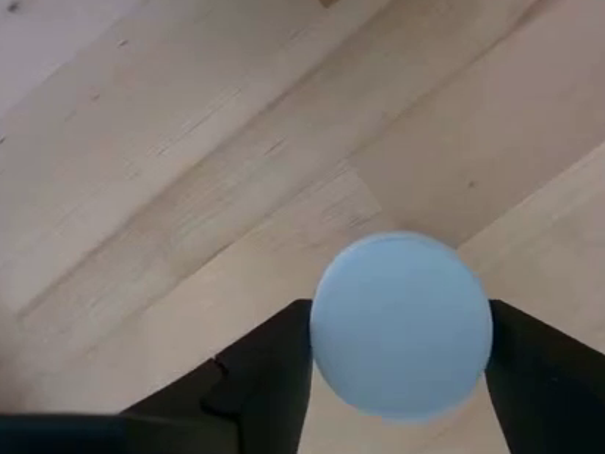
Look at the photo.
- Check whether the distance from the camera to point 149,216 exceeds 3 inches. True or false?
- True.
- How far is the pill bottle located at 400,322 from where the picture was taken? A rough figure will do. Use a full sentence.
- From where the picture was taken, the pill bottle located at 400,322 is about 4 inches away.
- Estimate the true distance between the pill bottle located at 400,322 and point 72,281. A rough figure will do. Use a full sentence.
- The pill bottle located at 400,322 and point 72,281 are 5 inches apart.
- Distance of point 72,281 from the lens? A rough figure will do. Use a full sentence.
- From the viewpoint of this photo, point 72,281 is 7 inches away.
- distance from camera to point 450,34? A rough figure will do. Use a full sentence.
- The z-distance from the camera to point 450,34 is 6 inches.
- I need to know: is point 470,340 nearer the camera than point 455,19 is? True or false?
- True.
